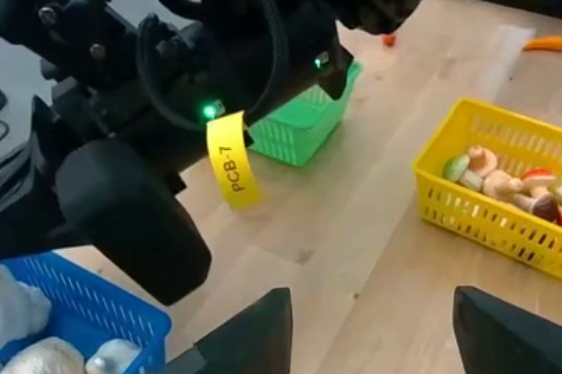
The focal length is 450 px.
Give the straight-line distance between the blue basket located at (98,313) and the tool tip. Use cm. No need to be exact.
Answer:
23
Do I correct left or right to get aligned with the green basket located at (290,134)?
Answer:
left
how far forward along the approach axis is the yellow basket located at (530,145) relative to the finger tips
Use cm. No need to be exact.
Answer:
28
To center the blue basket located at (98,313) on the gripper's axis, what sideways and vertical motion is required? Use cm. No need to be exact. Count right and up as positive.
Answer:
(-15, -9)
